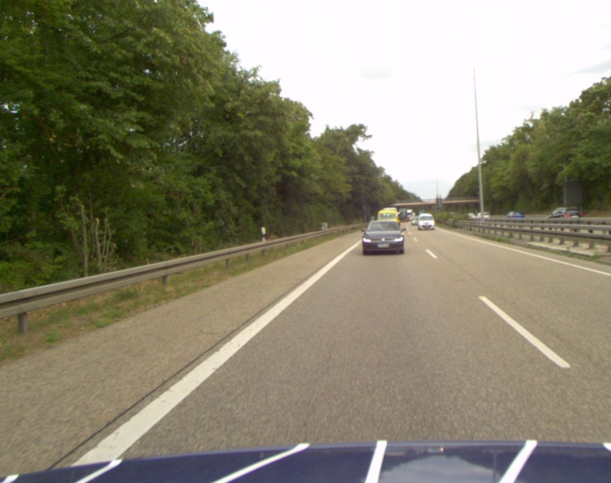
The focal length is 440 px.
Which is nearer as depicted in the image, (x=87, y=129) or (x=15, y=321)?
(x=15, y=321)

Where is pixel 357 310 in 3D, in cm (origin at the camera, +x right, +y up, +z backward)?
(100, -125, -807)

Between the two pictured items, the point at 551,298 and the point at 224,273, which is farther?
the point at 224,273

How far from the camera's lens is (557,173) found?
58.9 m

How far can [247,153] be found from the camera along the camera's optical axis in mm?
22519

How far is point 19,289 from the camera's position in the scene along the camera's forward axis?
1061cm

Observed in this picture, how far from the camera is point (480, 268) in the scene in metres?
12.8

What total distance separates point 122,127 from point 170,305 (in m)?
5.55

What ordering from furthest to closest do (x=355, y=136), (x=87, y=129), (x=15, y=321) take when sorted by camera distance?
(x=355, y=136) > (x=87, y=129) > (x=15, y=321)

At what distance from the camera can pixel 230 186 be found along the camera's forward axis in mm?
26010

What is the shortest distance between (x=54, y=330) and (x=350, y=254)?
13.4 metres

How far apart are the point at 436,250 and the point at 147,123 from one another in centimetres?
1320

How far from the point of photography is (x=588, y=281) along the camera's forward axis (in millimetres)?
9599

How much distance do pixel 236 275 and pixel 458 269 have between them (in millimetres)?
6750

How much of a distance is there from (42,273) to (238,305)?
4840 mm

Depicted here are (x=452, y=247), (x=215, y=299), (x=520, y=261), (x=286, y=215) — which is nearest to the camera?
(x=215, y=299)

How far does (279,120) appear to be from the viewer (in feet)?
77.3

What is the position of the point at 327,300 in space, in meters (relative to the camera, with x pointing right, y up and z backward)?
(0.53, -1.21, -9.30)

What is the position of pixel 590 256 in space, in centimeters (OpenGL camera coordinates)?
(930, -53, -1305)

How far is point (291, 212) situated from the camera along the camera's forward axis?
3471cm

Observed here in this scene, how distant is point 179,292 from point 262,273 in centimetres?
408

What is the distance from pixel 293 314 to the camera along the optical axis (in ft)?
26.7

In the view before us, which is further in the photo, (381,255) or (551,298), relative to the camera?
(381,255)
